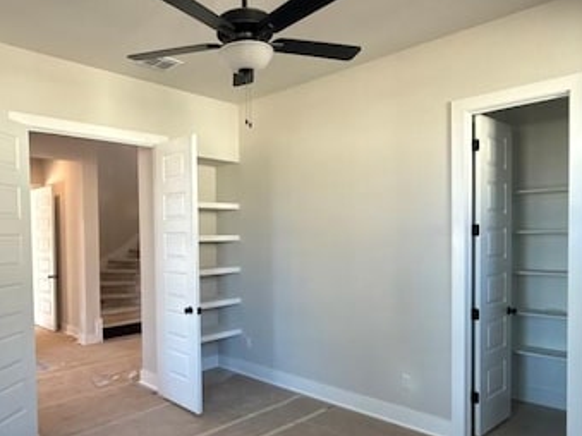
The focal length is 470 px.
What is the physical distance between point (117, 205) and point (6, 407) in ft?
18.4

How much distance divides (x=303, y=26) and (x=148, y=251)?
8.26 feet

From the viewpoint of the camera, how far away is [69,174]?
6.72 metres

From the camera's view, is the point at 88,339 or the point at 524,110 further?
the point at 88,339

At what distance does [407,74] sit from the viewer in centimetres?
380

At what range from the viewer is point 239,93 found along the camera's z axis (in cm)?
483

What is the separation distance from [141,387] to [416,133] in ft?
11.3

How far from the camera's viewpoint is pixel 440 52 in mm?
3638

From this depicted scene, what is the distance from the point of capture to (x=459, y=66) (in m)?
3.55

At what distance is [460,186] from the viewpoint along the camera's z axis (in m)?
3.49

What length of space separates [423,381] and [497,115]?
2.23m

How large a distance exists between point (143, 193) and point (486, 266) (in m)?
3.13

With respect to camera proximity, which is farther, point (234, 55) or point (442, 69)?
point (442, 69)

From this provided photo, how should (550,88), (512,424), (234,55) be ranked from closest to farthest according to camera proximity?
(234,55) < (550,88) < (512,424)

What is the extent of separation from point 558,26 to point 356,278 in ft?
7.23

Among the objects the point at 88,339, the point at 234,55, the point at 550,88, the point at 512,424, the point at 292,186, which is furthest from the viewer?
the point at 88,339

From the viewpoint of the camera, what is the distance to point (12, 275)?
3.06 m

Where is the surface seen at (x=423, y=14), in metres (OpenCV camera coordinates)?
(0.83, -1.30, 3.24)

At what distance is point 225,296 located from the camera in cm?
517

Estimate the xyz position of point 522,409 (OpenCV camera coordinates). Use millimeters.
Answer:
(1973, 1665, 4194)

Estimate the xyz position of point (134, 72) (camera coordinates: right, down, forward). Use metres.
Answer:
(-1.36, -1.24, 4.05)

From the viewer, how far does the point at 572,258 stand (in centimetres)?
304
